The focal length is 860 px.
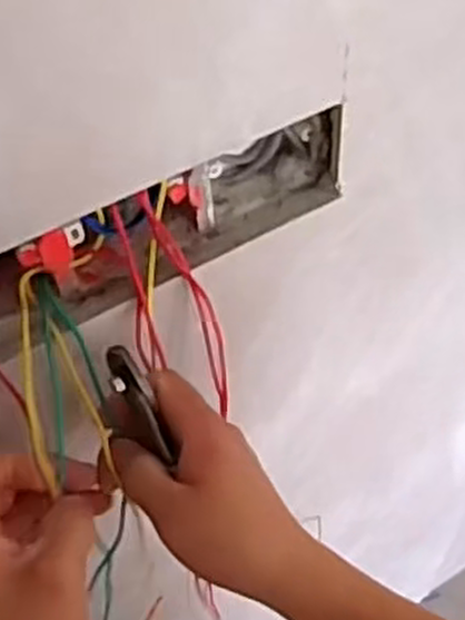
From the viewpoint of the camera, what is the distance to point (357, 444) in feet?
2.663

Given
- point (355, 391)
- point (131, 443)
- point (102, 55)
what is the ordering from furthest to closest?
1. point (355, 391)
2. point (131, 443)
3. point (102, 55)

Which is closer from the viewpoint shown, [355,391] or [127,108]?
[127,108]

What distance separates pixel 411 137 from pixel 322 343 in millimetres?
182

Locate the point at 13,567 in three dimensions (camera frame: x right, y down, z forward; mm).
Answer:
(-101, 120, 402)

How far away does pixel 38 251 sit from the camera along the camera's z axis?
463 millimetres

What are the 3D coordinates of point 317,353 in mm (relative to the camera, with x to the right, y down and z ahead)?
(64, 33, 643)

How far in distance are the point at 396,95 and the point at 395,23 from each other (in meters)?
0.045

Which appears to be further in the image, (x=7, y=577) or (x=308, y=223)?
(x=308, y=223)

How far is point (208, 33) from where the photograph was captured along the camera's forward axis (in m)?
0.374

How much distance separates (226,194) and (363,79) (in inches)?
4.40

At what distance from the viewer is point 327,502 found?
0.877 meters

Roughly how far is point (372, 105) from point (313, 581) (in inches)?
10.23

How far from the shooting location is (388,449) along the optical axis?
0.867m

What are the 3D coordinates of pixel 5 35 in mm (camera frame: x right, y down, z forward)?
(-80, -97, 342)

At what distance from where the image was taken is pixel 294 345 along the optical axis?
2.011 ft

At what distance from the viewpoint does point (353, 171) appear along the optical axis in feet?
1.669

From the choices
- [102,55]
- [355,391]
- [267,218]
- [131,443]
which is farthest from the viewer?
[355,391]

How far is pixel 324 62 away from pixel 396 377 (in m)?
0.382

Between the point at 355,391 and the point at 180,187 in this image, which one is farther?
the point at 355,391

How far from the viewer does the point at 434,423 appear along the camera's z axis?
88.0cm

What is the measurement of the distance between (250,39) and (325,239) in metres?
0.170

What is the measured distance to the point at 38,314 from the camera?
46.7 cm
